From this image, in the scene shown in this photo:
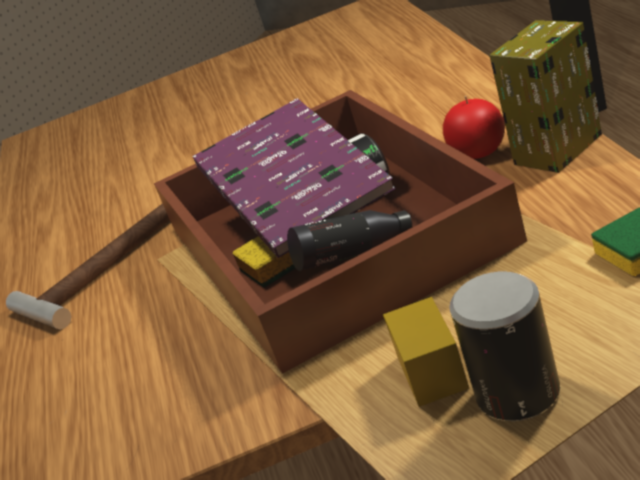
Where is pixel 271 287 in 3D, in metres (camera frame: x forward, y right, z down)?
(1.115, -0.056, 0.054)

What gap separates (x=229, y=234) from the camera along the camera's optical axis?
125.2 cm

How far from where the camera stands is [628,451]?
6.444ft

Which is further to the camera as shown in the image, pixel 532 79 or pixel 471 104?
pixel 471 104

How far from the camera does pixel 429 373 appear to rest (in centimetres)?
86.1

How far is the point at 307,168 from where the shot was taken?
45.16 inches

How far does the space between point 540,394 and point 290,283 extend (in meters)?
0.378

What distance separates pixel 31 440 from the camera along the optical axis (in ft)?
3.334

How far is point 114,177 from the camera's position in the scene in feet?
5.035

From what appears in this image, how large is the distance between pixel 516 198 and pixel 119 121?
935 millimetres

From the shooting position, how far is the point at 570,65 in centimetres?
111.5

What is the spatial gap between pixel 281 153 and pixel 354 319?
0.279m

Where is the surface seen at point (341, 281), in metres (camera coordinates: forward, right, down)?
(0.966, 0.021, 0.041)

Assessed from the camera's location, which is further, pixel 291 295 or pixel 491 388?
pixel 291 295

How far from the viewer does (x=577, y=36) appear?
1.113 metres

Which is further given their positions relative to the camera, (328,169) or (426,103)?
(426,103)

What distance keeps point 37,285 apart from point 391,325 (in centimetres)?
60.3
